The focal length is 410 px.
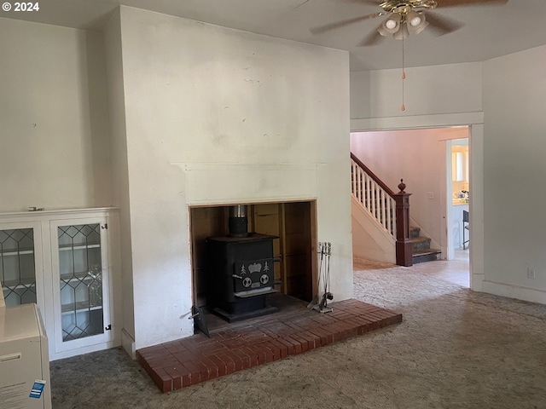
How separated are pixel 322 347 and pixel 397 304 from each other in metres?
1.41

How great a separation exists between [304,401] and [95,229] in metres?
2.07

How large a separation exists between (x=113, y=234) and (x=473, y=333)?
3.11 metres

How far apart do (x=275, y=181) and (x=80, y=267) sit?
1786mm

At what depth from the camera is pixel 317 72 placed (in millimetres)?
4031

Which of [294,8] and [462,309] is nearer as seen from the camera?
[294,8]

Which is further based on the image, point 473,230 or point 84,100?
point 473,230

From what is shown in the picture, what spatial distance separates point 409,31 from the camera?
2.84m

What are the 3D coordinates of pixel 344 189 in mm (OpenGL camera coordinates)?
(737, 155, -4266)

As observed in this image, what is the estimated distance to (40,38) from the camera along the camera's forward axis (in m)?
3.25

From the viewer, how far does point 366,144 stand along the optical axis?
8.34 meters

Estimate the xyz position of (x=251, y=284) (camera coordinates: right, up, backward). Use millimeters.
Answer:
(-193, -707, -3652)

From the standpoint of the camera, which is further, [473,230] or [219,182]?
[473,230]

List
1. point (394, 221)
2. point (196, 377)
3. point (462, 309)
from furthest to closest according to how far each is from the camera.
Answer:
point (394, 221), point (462, 309), point (196, 377)

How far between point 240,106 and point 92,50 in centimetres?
131

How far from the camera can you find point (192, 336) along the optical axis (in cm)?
336

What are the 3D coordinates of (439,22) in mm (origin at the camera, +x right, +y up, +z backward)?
(1408, 1537, -3479)

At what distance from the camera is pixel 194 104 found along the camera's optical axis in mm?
3354

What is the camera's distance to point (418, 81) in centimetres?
488

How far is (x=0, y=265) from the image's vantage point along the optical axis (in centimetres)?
305

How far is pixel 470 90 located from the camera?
15.6 feet

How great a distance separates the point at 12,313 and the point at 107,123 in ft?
5.83

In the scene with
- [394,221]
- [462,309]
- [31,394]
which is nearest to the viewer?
[31,394]
